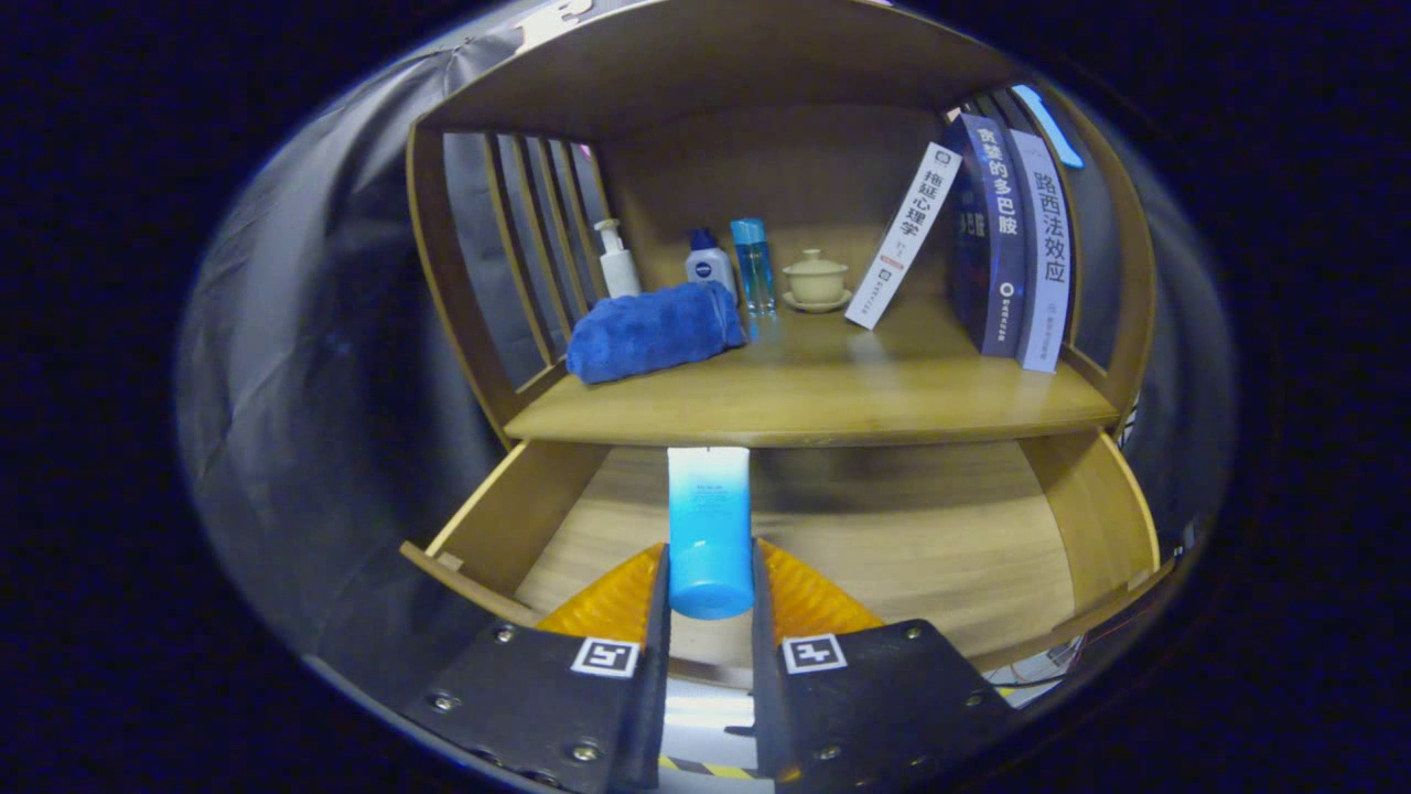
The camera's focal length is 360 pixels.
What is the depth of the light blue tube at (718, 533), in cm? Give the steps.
Actual size ≈ 3.2 cm
Opposite edges: (669, 533), (750, 533)
Size in pixels = 750 - 669 = 81 px
Distance from the camera = focal length * actual size / size in pixels = 360 * 3.2 / 81 = 14.2 cm
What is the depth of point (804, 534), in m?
0.274
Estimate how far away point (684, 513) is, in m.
0.144
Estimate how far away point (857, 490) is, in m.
0.302
